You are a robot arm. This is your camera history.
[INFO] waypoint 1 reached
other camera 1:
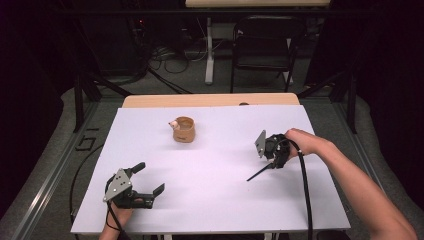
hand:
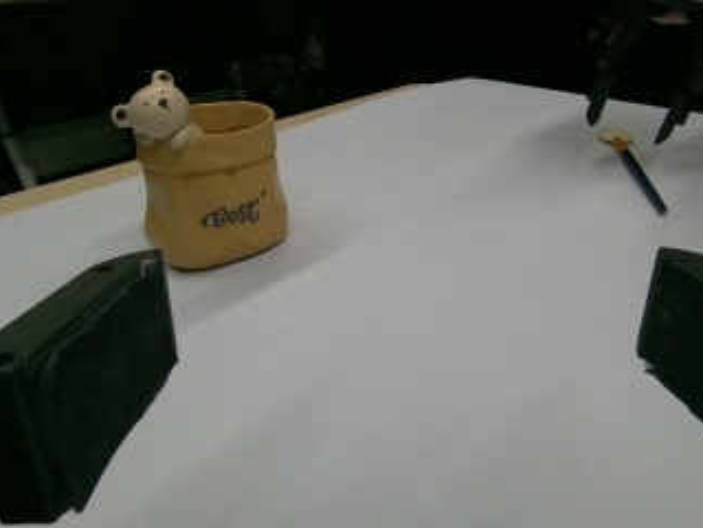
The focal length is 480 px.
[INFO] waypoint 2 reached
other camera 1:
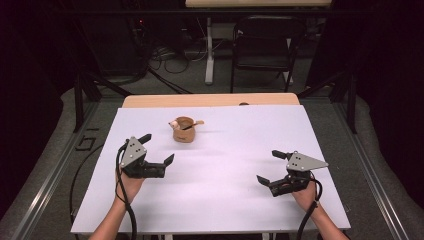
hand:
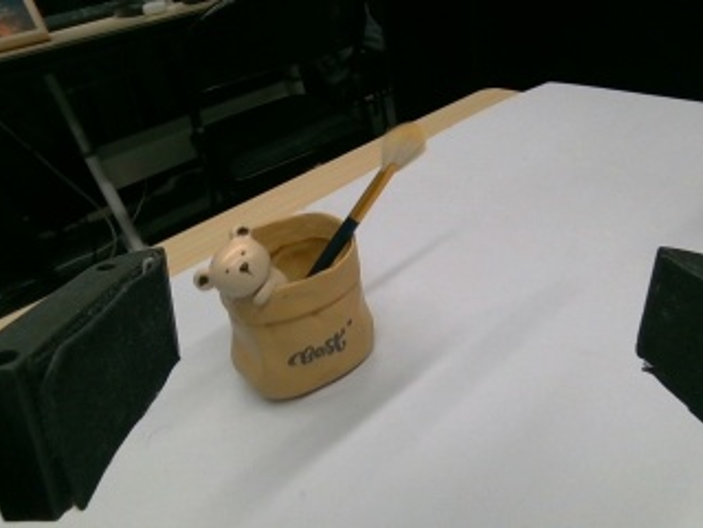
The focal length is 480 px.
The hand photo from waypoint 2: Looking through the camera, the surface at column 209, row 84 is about 102.8cm away.
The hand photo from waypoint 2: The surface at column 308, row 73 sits 183.3cm from the camera.
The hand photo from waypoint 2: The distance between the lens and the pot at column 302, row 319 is 24.0cm.
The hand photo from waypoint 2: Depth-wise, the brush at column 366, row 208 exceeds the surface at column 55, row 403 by 18.8cm.
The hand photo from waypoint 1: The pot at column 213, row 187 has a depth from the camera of 25.6cm.
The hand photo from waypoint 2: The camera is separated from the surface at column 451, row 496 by 21.1cm.
